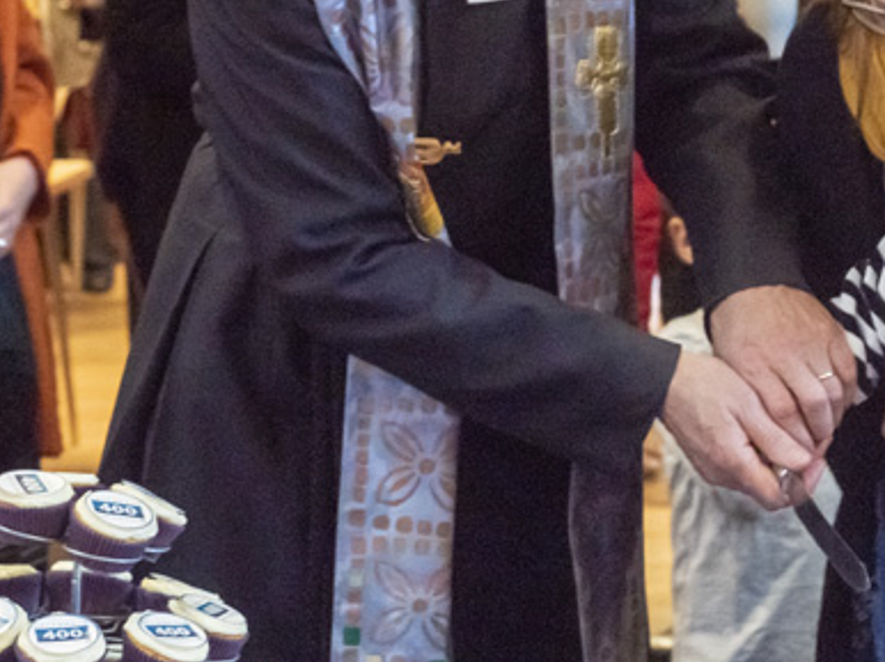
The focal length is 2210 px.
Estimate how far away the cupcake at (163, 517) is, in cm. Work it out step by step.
Opposite edges: (113, 483), (153, 561)
Real size ≈ 5.9 cm
Size in pixels = √((153 - 113)² + (561 - 483)²) = 88 px
Distance = focal length × real size / size in pixels = 2210 × 5.9 / 88 = 148.2 cm
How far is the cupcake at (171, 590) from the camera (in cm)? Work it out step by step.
Opposite edges: (134, 591), (211, 592)
Real size ≈ 5.2 cm
Size in pixels = √((211 - 134)² + (592 - 591)²) = 77 px
Distance = focal length × real size / size in pixels = 2210 × 5.2 / 77 = 149.2 cm
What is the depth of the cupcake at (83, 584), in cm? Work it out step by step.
Opposite edges: (45, 582), (131, 594)
Real size ≈ 5.7 cm
Size in pixels = √((131 - 45)² + (594 - 582)²) = 87 px
Distance = focal length × real size / size in pixels = 2210 × 5.7 / 87 = 144.8 cm
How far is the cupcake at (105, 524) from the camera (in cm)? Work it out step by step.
Opposite edges: (66, 529), (158, 529)
Real size ≈ 6.0 cm
Size in pixels = 158 - 66 = 92 px
Distance = focal length × real size / size in pixels = 2210 × 6.0 / 92 = 144.1 cm
